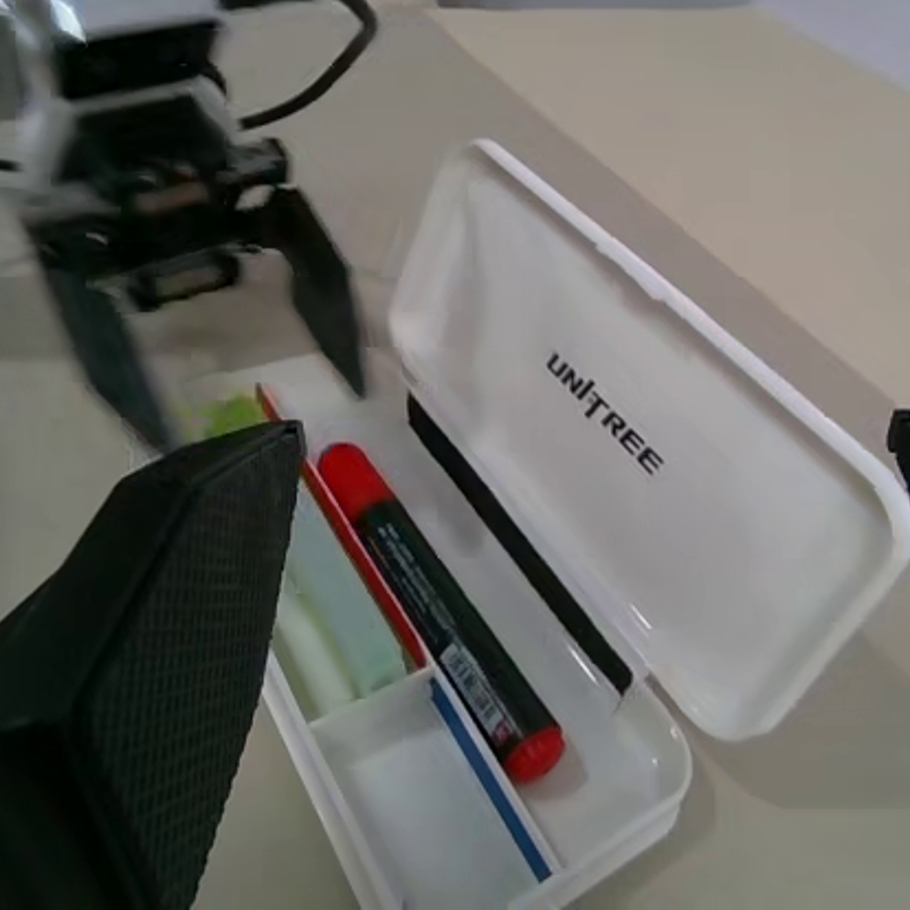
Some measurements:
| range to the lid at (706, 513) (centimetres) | 23 |
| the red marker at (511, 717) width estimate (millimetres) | 16 |
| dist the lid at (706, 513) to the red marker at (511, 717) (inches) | 3 |
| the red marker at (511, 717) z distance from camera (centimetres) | 22 |
